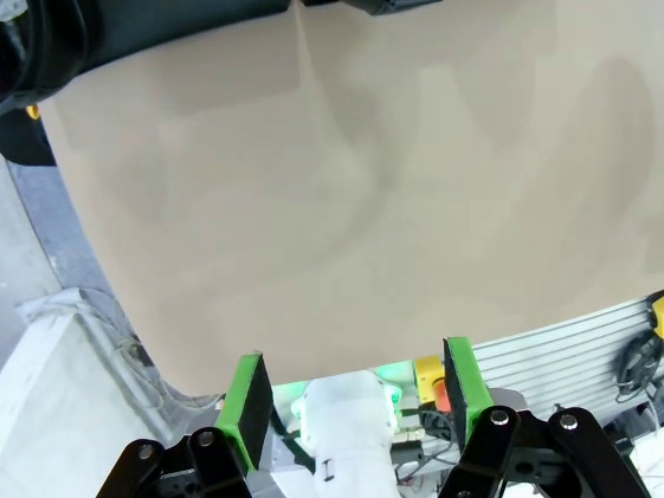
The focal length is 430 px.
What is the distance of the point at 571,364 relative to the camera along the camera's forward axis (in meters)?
0.749

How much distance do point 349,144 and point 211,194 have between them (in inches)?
5.16

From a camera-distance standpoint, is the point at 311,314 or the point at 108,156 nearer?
the point at 108,156

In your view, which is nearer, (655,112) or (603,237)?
(655,112)

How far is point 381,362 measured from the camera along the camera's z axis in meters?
0.495

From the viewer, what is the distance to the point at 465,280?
1.452 ft

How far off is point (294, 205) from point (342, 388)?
0.376m

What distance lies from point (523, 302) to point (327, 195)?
267 millimetres

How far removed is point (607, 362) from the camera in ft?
2.483

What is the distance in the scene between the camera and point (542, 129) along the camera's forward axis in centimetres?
36.1

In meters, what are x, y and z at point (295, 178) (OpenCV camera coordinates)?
(-0.032, -0.062, 0.373)

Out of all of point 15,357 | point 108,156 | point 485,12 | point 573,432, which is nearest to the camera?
point 573,432

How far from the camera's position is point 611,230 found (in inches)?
16.68

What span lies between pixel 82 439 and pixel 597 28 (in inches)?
70.76

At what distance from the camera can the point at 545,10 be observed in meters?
0.303

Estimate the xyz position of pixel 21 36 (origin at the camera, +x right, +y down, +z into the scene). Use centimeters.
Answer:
(-19.5, -13.1, 19.3)

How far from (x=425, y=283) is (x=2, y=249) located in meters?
1.757

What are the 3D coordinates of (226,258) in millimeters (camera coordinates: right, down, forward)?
(-102, 9, 410)

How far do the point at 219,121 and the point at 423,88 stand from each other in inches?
6.82

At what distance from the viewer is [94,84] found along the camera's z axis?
31.3 cm

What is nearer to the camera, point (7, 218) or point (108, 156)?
point (108, 156)

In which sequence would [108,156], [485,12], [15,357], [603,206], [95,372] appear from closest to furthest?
[485,12]
[108,156]
[603,206]
[15,357]
[95,372]

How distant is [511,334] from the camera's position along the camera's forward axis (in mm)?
489
